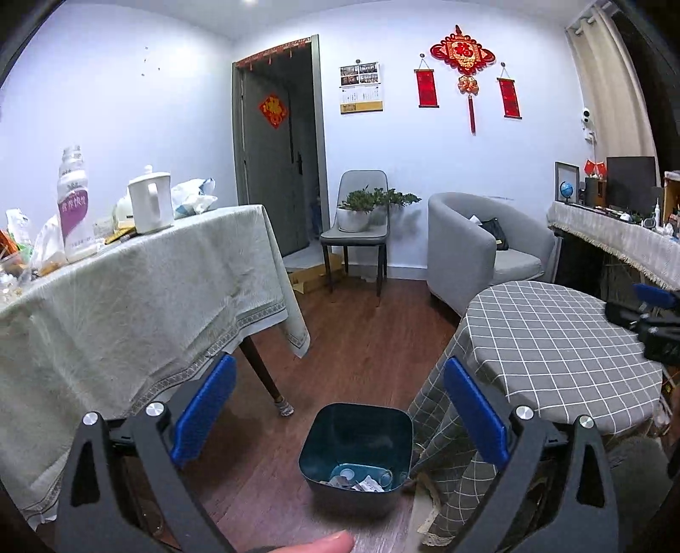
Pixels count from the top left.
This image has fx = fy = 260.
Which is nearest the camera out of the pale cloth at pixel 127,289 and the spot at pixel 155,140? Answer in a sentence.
Pretty sure it's the pale cloth at pixel 127,289.
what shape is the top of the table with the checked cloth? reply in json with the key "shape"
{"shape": "round"}
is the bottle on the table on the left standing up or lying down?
standing upright
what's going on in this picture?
a gripper with blue pads is held in a living room with cloth-covered tables, a grey armchair, a potted plant on a chair, a bin on the wood floor and red decorations on the wall.
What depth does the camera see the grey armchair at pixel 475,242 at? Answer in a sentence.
I'd estimate 1.03 meters.
